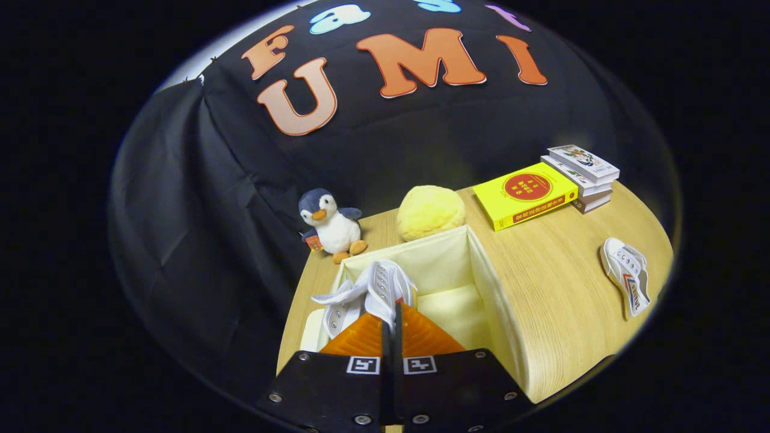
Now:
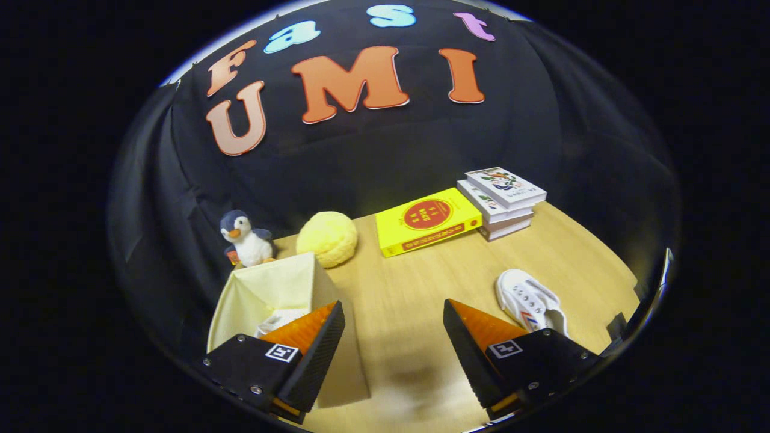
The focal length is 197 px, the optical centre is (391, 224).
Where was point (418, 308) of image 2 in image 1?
[541, 278]
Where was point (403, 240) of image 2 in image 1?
[514, 211]
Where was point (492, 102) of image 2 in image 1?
[553, 85]
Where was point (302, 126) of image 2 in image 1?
[380, 101]
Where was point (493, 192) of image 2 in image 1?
[580, 167]
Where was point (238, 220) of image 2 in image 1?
[323, 199]
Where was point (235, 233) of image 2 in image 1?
[320, 214]
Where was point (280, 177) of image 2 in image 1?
[357, 155]
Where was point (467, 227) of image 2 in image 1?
[566, 199]
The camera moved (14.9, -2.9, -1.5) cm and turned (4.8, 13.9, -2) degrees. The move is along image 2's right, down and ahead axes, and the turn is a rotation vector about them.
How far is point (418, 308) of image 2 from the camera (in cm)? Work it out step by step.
Match in image 1: (541, 278)
Lens distortion: too large to triangulate
Estimated depth ≈ 32.2 cm
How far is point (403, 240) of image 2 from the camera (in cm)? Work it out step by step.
Match in image 1: (514, 211)
Lens distortion: too large to triangulate
Estimated depth ≈ 44.0 cm
